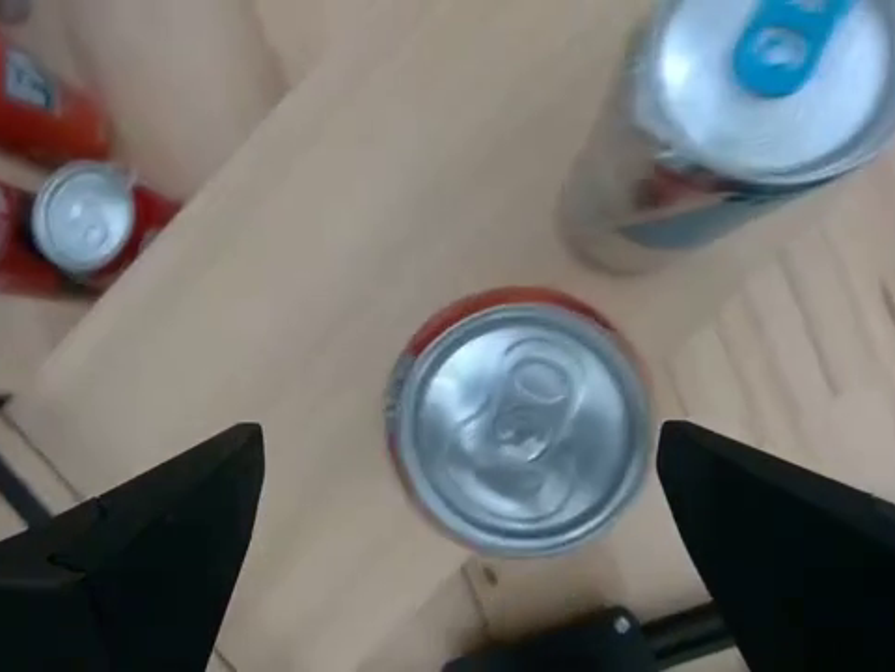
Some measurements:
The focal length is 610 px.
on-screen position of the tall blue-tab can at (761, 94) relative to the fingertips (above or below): above
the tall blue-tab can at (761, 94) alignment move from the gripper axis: right by 5.6 cm, up by 5.9 cm
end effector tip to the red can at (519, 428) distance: 2.7 cm
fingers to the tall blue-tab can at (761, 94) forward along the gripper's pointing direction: 2.7 cm
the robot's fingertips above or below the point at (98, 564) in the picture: above
